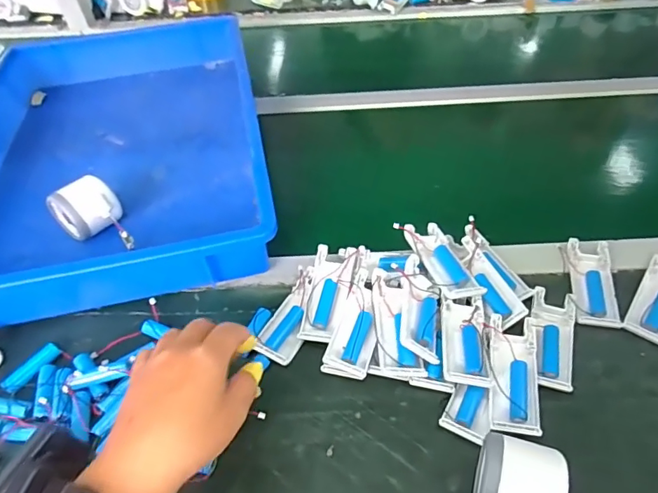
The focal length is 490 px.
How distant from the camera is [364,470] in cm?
37.8

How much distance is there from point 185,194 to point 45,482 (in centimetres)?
38.3

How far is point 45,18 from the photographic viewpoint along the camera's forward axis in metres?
1.067

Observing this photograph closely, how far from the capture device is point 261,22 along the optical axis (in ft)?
3.194

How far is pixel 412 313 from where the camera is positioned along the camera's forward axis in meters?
0.434

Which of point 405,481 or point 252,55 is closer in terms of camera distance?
point 405,481

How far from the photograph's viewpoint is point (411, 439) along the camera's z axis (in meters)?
0.387

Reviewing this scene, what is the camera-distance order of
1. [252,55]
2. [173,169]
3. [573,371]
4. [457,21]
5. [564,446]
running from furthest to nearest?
[252,55]
[457,21]
[173,169]
[573,371]
[564,446]

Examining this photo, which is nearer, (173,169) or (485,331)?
(485,331)

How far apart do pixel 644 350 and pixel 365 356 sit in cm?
25.5

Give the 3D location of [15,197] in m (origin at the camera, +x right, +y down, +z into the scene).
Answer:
(-0.379, -0.060, 0.622)

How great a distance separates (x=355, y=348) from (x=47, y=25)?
1010mm

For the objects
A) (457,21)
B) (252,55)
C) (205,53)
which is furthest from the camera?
(252,55)

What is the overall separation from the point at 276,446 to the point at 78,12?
3.106 feet

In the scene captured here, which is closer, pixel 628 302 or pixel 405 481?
pixel 405 481

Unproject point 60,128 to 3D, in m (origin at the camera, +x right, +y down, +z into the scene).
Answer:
(-0.385, -0.170, 0.733)

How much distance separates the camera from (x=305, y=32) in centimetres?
145.7

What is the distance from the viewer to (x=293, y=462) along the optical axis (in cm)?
38.7

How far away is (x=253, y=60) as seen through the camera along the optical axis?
1679 millimetres

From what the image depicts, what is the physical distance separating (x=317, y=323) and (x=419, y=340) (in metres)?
0.097

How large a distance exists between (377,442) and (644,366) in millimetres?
248

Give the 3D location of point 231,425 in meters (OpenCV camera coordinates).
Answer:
(-0.062, 0.115, 0.318)

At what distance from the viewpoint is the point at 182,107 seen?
2.520 feet
